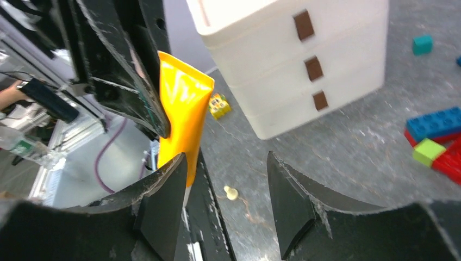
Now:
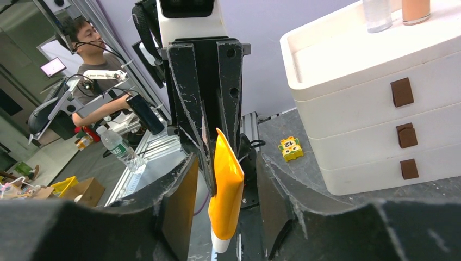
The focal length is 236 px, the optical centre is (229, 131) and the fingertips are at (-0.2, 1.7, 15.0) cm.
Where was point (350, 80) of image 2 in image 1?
[256, 18]
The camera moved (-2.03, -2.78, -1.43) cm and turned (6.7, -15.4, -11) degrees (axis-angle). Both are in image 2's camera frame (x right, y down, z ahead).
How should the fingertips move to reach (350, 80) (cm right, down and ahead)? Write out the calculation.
Same point in image 1: (256, 18)
Lens distortion: small
With the camera's turn undone = (256, 18) rotated by (-6.7, 15.4, 11) degrees = (341, 56)
Shift in y = 56 − 80 = -24 px
Pixels from centre = 56 − 131 = -75 px
Depth = (focal length × move down − pixels from centre × move ahead) / shift = (236 × (-2.78) − (-75) × (-1.43)) / (-24) = (-656.08 − 107.25) / (-24) = -763.33 / (-24) = 31.8 cm
Right of the camera ≈ 16.5 cm
Down from the camera ≈ -7.0 cm
From the fingertips = (right, down, depth) − fingertips = (16.5, -7.0, 31.8) − (-0.2, 1.7, 15.0) = (16.7, -8.7, 16.8) cm
Between the fingers? no
